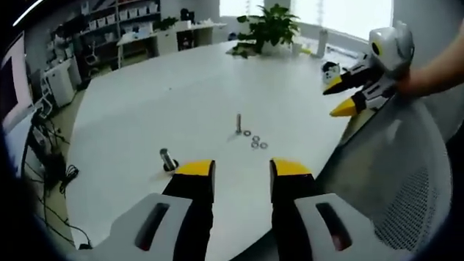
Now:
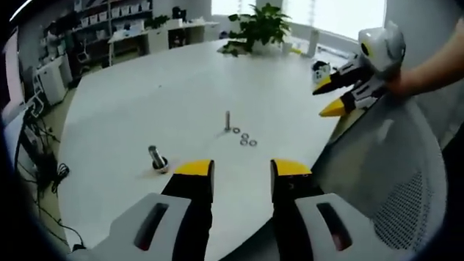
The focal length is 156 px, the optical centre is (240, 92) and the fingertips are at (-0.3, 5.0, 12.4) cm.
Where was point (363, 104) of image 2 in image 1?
[373, 104]
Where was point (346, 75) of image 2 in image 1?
[357, 75]
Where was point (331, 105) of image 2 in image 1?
[342, 104]
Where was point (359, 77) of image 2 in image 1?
[369, 77]
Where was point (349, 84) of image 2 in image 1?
[359, 85]
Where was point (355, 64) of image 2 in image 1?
[366, 65]
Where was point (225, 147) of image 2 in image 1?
[236, 150]
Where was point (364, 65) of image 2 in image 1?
[374, 65]
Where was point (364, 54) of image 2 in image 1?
[375, 54]
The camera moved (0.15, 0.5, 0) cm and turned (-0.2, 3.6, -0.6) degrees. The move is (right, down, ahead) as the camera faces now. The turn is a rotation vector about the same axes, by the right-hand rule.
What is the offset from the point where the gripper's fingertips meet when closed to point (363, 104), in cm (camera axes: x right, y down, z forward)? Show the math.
Same point in image 1: (373, 104)
Lens distortion: too large to triangulate
Depth by eye ≈ 19.0 cm
Right of the camera ≈ 19.5 cm
Down from the camera ≈ 1.9 cm
Offset = (right, down, depth) - fingertips = (19.5, 1.9, 19.0) - (-0.3, 5.0, 12.4) = (19.8, -3.1, 6.6) cm
Would closing now pinch that exact spot? no
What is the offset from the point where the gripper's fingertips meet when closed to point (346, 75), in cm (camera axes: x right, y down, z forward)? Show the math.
Same point in image 1: (357, 75)
Lens distortion: too large to triangulate
Depth by eye ≈ 23.8 cm
Right of the camera ≈ 19.7 cm
Down from the camera ≈ -3.2 cm
Offset = (right, down, depth) - fingertips = (19.7, -3.2, 23.8) - (-0.3, 5.0, 12.4) = (20.0, -8.2, 11.4) cm
Would closing now pinch that exact spot? no
